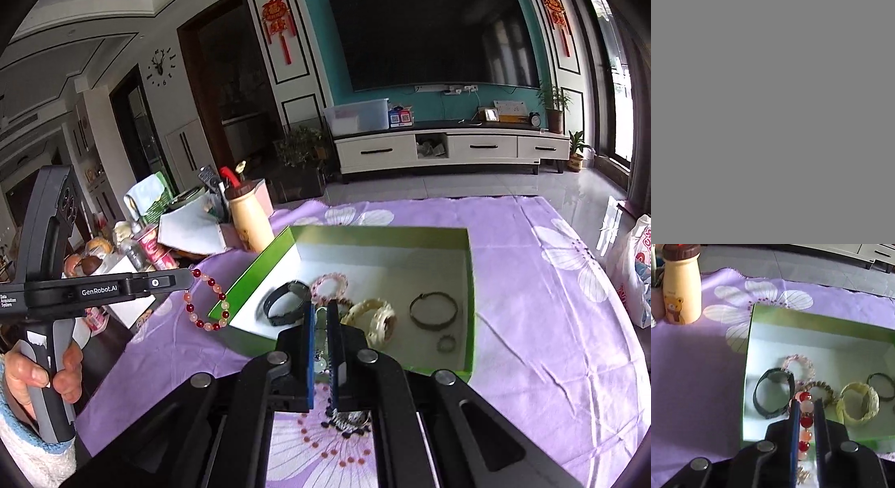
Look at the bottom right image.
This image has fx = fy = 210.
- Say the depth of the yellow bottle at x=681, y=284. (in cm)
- 29.9 cm.
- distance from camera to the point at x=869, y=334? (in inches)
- 13.8 in.
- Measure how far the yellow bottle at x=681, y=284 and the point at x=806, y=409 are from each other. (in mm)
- 284 mm.
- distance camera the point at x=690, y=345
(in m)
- 0.331 m.
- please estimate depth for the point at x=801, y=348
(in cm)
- 36.8 cm.
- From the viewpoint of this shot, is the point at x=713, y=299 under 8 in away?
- Nope.
